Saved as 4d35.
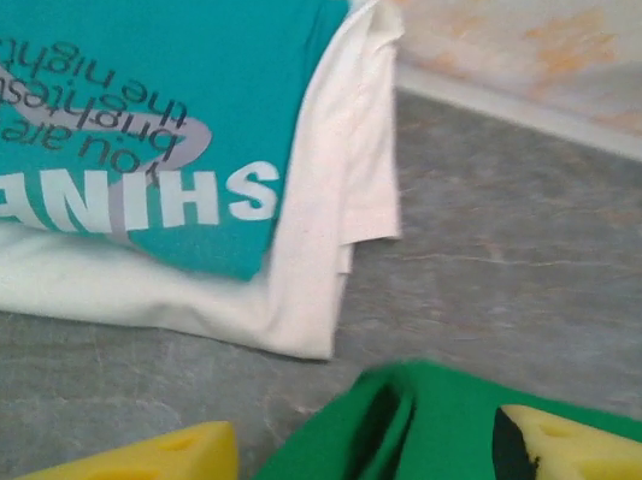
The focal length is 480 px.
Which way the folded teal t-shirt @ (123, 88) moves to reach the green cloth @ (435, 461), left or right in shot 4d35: right.
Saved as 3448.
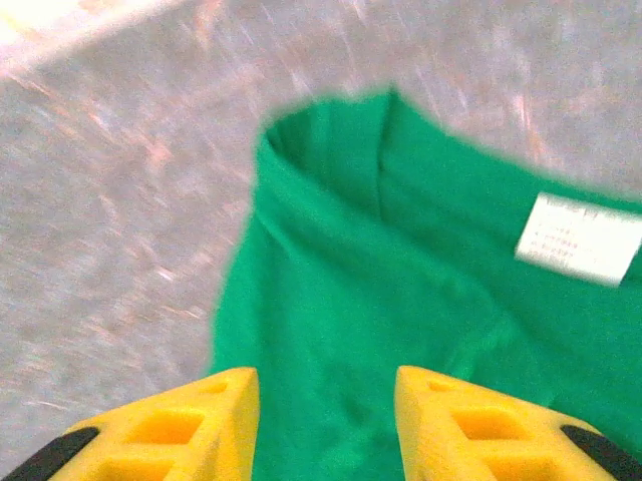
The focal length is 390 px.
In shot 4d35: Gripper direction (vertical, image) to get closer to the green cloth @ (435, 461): down.
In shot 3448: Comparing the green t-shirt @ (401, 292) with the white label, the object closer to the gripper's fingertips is the green t-shirt.
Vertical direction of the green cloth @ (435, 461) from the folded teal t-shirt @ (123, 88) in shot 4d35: down
